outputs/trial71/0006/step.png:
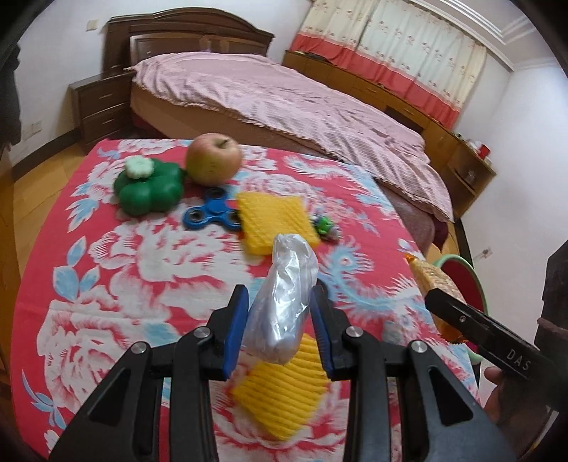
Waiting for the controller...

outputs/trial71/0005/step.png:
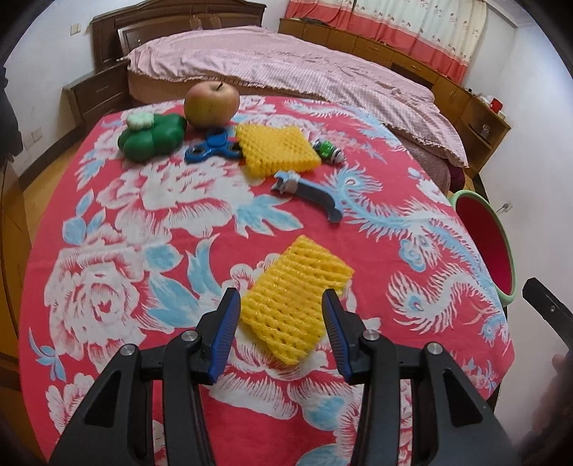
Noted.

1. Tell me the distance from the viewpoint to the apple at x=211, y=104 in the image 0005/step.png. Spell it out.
twenty-two centimetres
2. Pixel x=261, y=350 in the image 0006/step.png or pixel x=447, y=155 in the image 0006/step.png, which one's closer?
pixel x=261, y=350 in the image 0006/step.png
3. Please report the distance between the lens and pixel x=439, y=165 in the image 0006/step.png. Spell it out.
two hundred twelve centimetres
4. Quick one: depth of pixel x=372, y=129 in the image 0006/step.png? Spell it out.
one hundred two centimetres
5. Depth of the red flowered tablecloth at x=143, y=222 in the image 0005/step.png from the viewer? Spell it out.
seventeen centimetres
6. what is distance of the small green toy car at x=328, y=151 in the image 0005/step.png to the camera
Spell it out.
twenty-five centimetres
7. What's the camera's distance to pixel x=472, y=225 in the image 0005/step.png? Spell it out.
thirty-eight centimetres
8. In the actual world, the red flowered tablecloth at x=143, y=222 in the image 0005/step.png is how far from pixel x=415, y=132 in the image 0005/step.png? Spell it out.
seventy-nine centimetres
